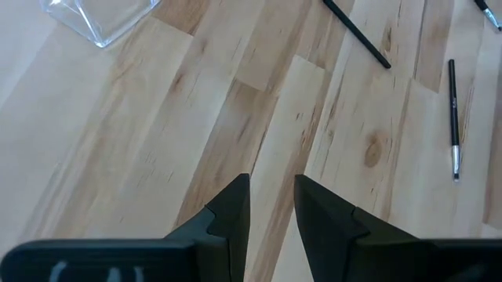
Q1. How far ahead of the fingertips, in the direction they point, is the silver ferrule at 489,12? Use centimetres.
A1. 27.9 centimetres

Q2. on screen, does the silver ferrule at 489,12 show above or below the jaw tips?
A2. above

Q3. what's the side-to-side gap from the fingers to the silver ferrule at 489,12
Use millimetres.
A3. 302 millimetres to the right

